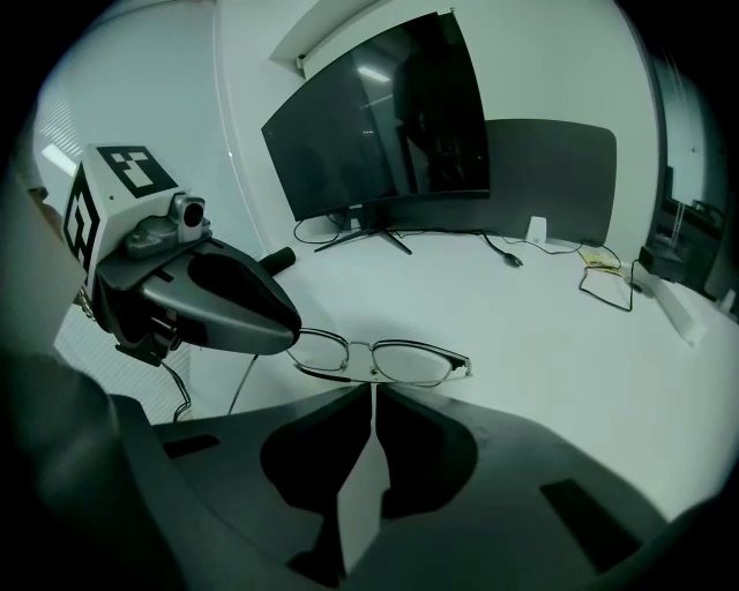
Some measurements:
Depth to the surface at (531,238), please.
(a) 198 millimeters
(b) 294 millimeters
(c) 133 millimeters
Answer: b
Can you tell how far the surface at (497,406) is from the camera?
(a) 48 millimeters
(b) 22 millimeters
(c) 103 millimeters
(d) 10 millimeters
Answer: c
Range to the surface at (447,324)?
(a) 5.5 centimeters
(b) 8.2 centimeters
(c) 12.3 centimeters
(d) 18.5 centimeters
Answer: d
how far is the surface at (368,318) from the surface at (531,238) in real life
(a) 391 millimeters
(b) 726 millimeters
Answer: a
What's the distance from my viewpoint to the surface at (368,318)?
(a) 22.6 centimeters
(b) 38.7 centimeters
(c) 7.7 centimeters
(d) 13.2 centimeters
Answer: a
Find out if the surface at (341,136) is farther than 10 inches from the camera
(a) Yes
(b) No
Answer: a
